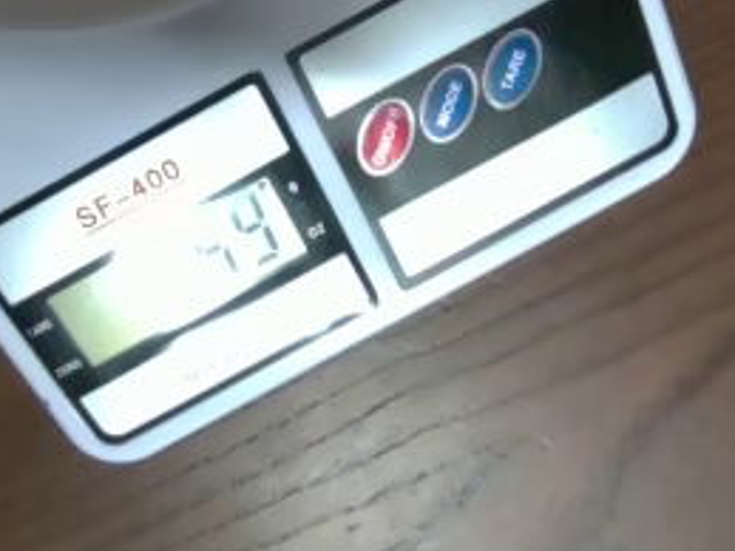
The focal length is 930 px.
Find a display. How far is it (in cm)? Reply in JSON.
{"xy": [200, 259], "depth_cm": 18.9}
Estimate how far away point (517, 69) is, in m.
0.184
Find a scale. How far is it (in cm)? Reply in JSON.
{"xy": [205, 183], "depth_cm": 18.3}
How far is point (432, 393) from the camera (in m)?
0.224
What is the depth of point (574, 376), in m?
0.227
